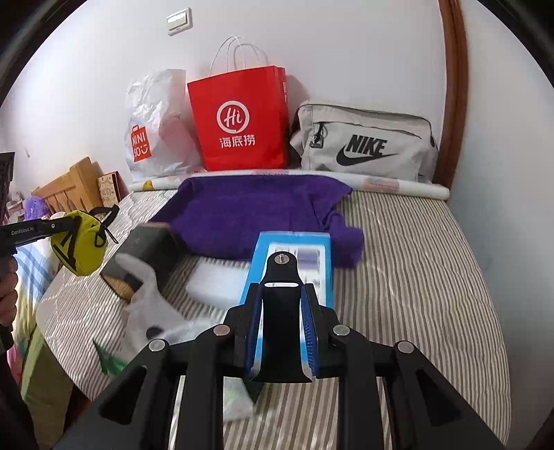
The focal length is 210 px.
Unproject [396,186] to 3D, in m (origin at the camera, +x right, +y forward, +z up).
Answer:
(0.251, 0.410, 0.106)

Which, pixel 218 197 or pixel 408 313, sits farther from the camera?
pixel 218 197

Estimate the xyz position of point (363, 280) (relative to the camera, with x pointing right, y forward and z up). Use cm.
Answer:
(11.0, 27.0, -6.1)

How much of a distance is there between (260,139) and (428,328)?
507 mm

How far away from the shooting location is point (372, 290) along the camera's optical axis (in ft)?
0.846

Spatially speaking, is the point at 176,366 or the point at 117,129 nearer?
the point at 176,366

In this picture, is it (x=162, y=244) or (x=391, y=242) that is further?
(x=391, y=242)

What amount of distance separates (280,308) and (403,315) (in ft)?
0.652

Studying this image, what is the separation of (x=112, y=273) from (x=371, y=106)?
58.3 centimetres

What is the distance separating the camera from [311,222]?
1.171ft

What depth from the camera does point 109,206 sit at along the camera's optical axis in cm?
77.8

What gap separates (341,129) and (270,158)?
188mm

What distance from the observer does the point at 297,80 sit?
0.466 meters

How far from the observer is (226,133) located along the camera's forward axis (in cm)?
48.1

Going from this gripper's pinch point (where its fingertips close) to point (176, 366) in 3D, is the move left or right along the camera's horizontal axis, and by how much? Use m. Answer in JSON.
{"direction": "left", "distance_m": 0.040}

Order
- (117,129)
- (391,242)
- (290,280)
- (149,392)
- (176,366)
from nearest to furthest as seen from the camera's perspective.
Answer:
(149,392)
(176,366)
(290,280)
(391,242)
(117,129)

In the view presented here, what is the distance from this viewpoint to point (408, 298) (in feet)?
0.784

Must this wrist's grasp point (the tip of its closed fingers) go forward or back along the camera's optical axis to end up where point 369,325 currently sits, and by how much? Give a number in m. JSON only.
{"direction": "forward", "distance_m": 0.091}

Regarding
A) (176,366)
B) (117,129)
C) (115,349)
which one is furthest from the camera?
(117,129)

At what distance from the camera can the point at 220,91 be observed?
16.12 inches

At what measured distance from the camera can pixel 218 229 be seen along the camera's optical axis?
0.363m

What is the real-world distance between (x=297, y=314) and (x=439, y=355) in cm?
21.3

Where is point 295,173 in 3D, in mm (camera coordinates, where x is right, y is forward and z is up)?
(30, 445, 132)

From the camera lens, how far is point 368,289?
259 mm

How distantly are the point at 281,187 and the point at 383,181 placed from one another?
8.78 inches

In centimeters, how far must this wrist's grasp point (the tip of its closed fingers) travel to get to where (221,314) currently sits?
15.3

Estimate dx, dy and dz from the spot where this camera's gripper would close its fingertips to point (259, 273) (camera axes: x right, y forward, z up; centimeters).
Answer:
(-2.4, 8.9, -0.3)
